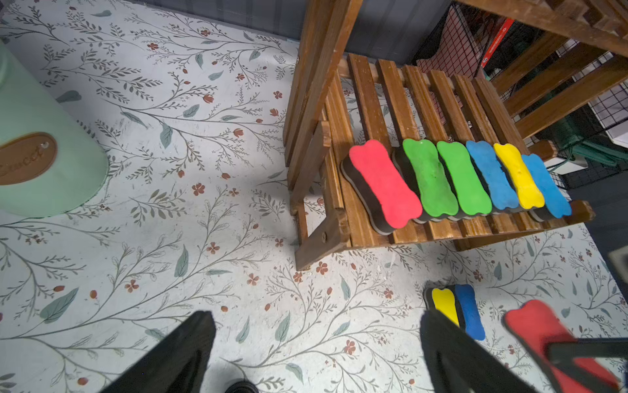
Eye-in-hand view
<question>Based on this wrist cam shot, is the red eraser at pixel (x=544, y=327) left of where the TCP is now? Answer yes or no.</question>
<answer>no</answer>
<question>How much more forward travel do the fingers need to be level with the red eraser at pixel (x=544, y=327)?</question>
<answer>63 mm</answer>
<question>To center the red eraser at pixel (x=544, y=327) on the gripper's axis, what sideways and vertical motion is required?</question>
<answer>206 mm right; 98 mm down</answer>
